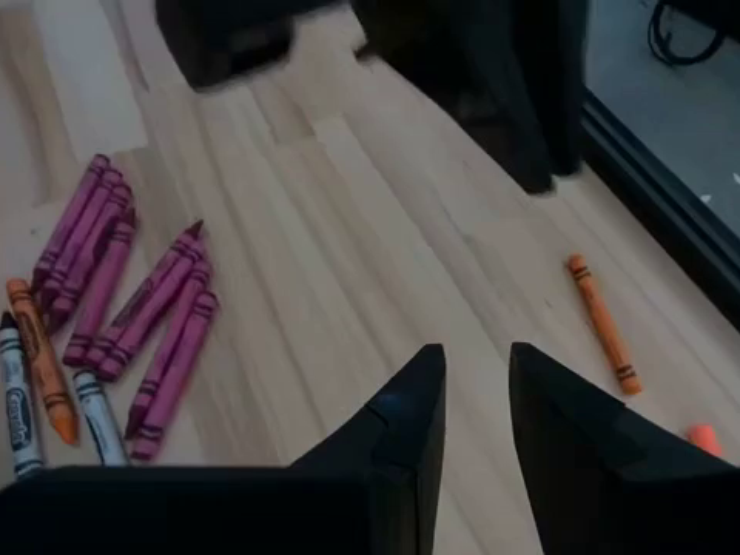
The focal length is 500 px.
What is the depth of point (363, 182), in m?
0.307
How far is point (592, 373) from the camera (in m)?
0.256
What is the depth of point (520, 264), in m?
0.288
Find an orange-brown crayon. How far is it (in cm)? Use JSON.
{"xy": [612, 344], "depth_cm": 26.0}
